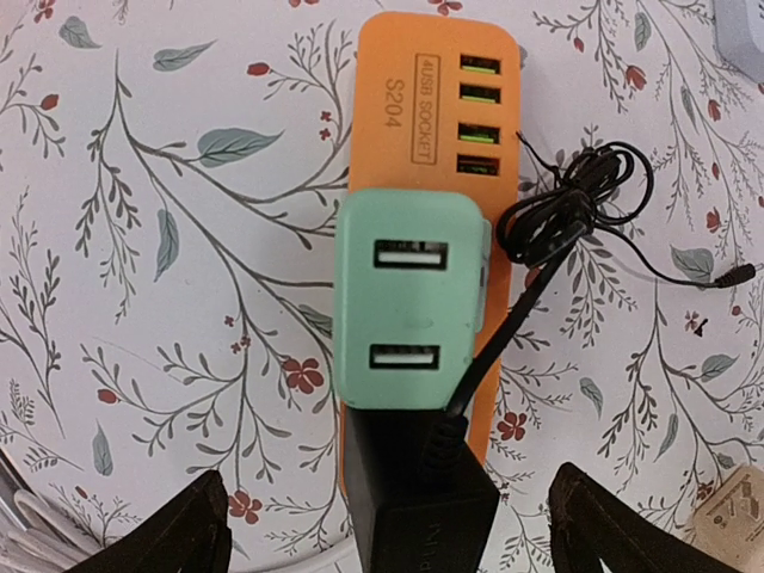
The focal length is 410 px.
**Question:** The black plug vs. the pale green USB adapter: which is closer to the gripper fingertips?
**Answer:** The black plug

**Question:** what move in the camera's directions, left/right, up/down and forward/back, gets the black plug seen at 418,525 to where the orange power strip seen at 436,116 is? In millimeters, please.
**Answer:** 7 mm to the right, 100 mm up and 31 mm forward

